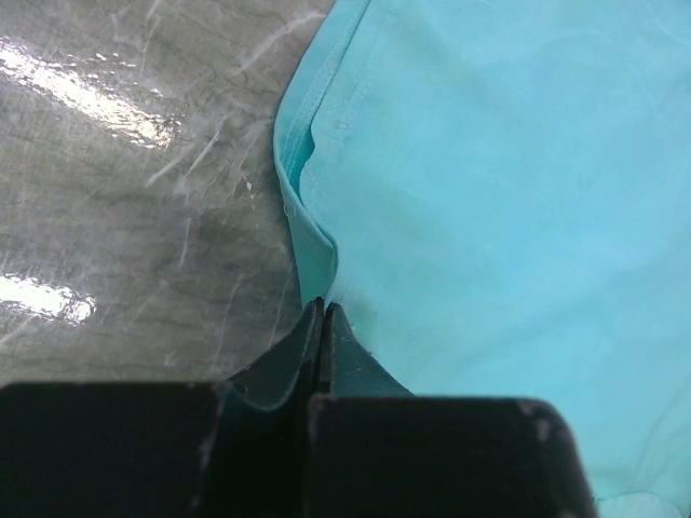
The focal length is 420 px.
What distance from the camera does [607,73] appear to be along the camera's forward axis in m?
0.26

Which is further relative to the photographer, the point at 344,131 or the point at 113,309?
the point at 344,131

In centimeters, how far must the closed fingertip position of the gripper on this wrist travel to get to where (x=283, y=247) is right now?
5.0

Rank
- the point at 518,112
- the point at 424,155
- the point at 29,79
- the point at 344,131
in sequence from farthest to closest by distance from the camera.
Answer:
the point at 518,112 > the point at 424,155 > the point at 344,131 > the point at 29,79

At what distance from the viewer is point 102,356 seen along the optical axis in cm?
16.2

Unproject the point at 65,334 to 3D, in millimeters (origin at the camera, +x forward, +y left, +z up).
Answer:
(155, 103, -27)

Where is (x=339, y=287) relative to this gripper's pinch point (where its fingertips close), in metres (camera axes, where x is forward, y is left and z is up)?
(0.054, -0.004, 0.005)

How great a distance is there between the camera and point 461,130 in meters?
0.22

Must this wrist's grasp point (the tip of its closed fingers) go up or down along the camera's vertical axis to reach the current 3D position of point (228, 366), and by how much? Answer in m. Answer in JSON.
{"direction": "down", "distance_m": 0.028}

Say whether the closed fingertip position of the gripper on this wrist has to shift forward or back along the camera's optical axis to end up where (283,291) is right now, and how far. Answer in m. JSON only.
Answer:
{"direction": "forward", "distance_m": 0.042}

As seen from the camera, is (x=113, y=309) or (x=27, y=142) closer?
(x=27, y=142)

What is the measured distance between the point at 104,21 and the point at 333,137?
0.09 meters

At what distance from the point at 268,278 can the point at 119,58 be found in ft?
0.33

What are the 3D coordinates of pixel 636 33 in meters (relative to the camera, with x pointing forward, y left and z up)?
(0.265, -0.185, 0.144)

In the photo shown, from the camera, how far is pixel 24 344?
15.0 centimetres

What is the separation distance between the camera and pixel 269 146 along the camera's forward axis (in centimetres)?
17.8

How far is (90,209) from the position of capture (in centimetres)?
15.2

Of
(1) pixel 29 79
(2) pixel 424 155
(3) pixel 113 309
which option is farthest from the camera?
(2) pixel 424 155

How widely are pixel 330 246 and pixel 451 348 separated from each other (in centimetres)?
10.0

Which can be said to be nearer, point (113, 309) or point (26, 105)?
point (26, 105)

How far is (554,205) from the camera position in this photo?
0.846 ft

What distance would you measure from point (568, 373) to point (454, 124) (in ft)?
0.64

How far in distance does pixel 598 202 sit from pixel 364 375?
26.1 centimetres

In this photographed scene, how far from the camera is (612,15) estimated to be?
253 millimetres

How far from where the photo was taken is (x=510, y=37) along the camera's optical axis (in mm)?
221

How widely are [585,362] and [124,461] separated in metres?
0.33

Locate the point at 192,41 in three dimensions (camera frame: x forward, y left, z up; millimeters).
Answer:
(158, 57, 83)
